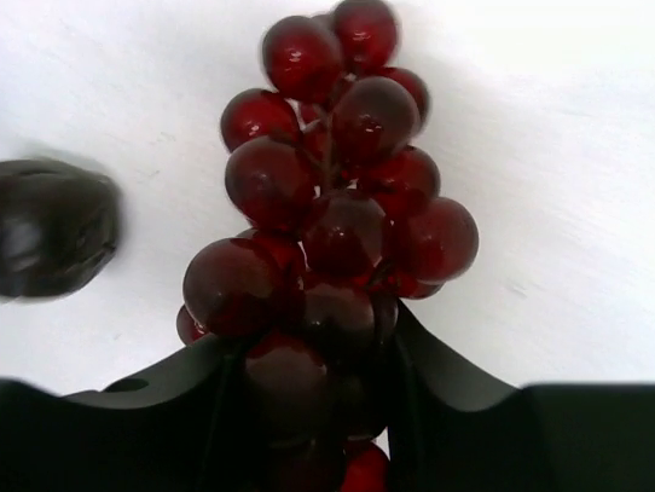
**How far away from the viewer does the surface at (515, 143) sit? A rough figure will do.**
That's 19 cm.

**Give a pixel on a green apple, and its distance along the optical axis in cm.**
There isn't a green apple in this view.

**For this image, determine the depth of the surface at (306, 270). A rough figure will do.**
Approximately 11 cm.

**Checking: how far is the small dark purple-black fruit near (38, 226) from my camera right now? A rough figure will do.**
20 cm from the camera.

